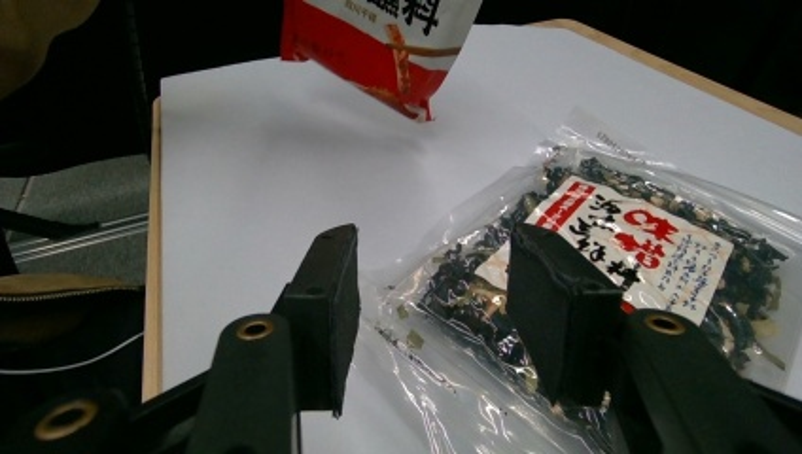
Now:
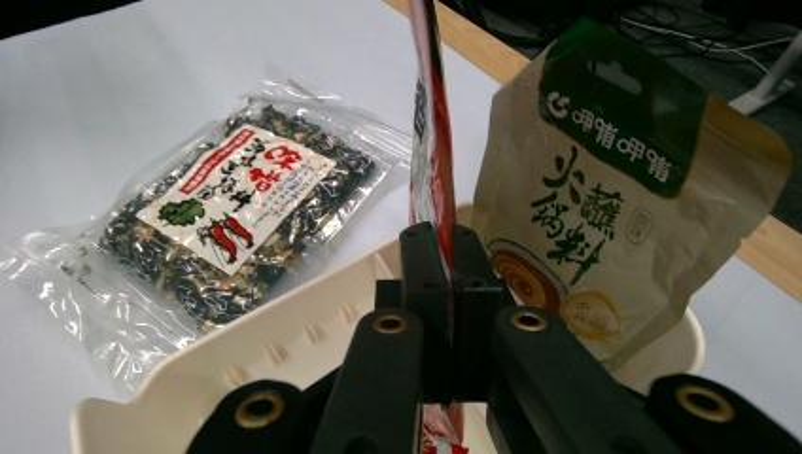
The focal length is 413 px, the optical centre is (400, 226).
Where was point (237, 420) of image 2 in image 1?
on the gripper
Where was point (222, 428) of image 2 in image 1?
on the gripper
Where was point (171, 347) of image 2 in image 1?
out of view
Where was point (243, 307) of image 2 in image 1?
out of view
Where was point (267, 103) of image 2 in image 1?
[587, 155]
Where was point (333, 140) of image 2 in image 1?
[704, 213]
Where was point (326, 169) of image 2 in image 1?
[723, 250]
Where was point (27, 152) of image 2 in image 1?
[285, 173]
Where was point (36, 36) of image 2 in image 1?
[279, 63]
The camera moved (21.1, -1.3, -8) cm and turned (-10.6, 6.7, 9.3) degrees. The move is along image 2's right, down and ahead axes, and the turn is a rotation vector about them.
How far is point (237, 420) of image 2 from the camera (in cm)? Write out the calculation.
Same point in image 1: it moves with the camera, so can't triangulate
Depth ≈ 5.4 cm
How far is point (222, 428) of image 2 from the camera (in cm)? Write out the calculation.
Same point in image 1: it moves with the camera, so can't triangulate
Depth ≈ 5.2 cm
